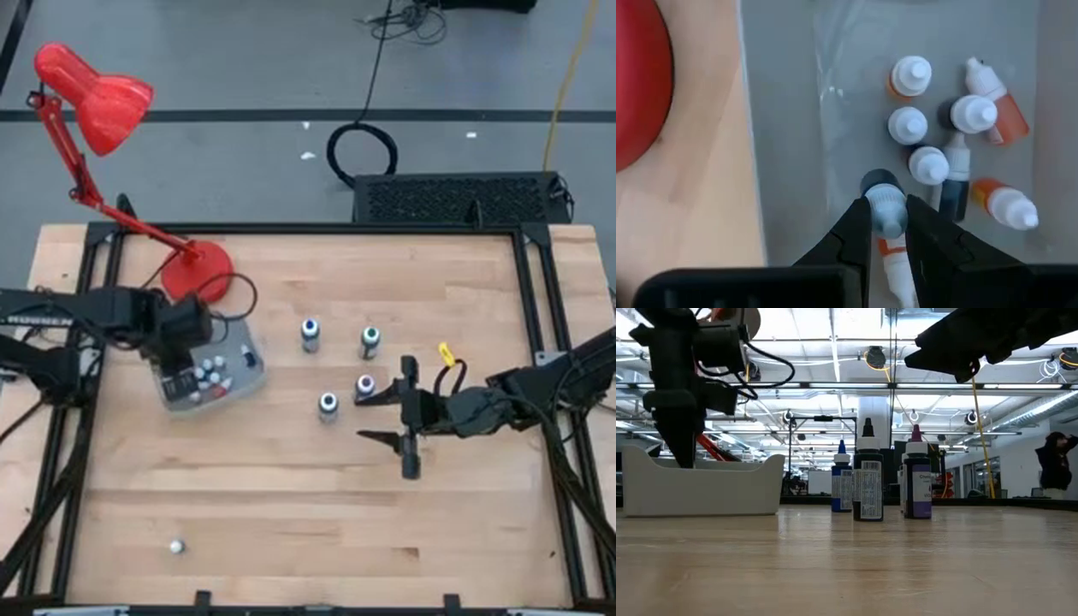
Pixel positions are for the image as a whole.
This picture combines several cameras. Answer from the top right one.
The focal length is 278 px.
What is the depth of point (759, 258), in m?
0.179
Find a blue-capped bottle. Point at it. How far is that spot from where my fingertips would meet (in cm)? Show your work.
Where the fingertips would meet: at (884, 205), depth ≈ 11.0 cm
Blue-capped bottle: at (884, 206), depth ≈ 9.5 cm
Forward = object depth - fingertip depth = 9.5 - 11.0 = -1.5 cm
Right of the fingertips ≈ -0.1 cm
Down from the fingertips ≈ -0.2 cm
Straight-line distance = √(forward² + right² + down²) = √((-1.5)² + (-0.1)² + (-0.2)²) = 1.5 cm
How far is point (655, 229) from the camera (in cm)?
17.9
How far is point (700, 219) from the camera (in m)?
0.177
